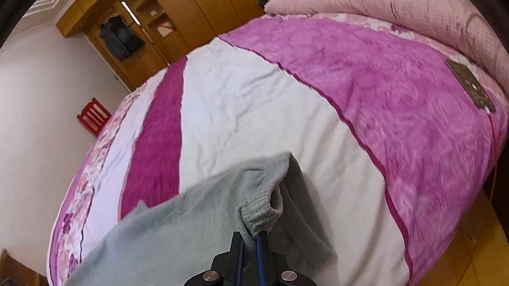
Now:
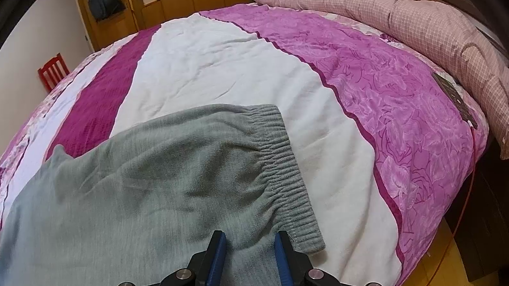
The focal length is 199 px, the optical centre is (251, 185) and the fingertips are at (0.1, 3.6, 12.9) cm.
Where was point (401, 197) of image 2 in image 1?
[407, 215]
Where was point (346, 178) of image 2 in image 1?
[360, 207]
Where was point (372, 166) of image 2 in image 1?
[382, 192]
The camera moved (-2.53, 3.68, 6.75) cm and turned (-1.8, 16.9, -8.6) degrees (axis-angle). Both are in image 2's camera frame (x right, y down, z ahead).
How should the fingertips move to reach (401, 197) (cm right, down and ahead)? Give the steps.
In image 1: (407, 215)
Lens distortion: too large to triangulate
Depth by eye ~ 14.2 cm
Right of the camera ~ 13.5 cm
Down from the camera ~ 1.0 cm
From the fingertips = (right, down, depth) - fingertips = (13.5, 1.0, 14.2) - (0.1, 3.6, 12.9) = (13.4, -2.6, 1.3) cm
Would the fingertips close on that exact spot? no
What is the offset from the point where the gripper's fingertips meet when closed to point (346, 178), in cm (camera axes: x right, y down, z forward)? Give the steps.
In image 1: (360, 207)
Lens distortion: too large to triangulate
Depth by eye ~ 14.6 cm
Right of the camera ~ 7.5 cm
Down from the camera ~ -0.6 cm
From the fingertips = (right, down, depth) - fingertips = (7.5, -0.6, 14.6) - (0.1, 3.6, 12.9) = (7.4, -4.2, 1.7) cm
Would the fingertips close on that exact spot? no
